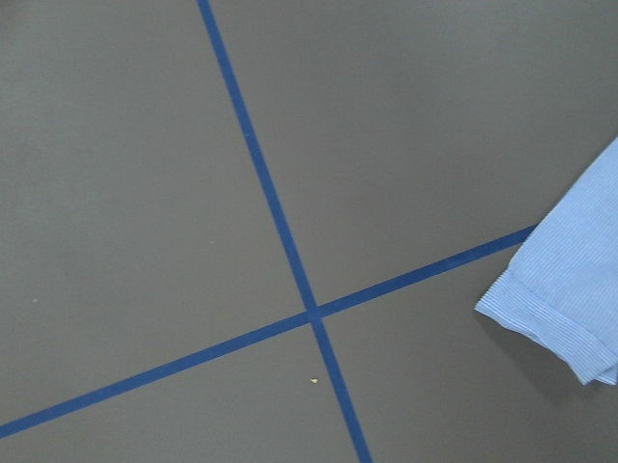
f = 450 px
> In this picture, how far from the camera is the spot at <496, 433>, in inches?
14.1
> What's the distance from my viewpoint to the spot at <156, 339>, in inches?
14.1
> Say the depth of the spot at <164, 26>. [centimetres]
39.3
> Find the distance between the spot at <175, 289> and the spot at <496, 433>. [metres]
0.283
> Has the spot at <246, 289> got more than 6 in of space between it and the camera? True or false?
true
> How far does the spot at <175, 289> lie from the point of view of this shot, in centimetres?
36.4
